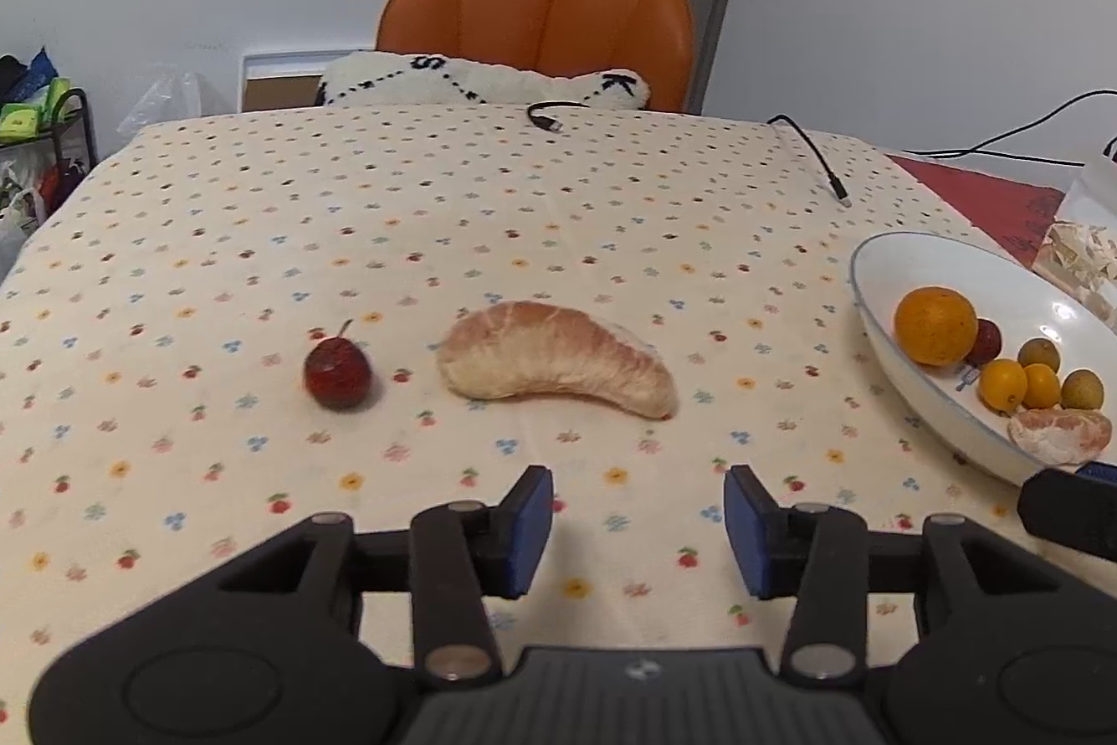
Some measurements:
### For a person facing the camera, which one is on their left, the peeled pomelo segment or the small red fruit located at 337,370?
The peeled pomelo segment

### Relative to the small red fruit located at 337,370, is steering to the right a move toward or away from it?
Away from

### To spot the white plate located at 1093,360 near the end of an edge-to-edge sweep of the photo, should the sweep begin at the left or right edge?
Left

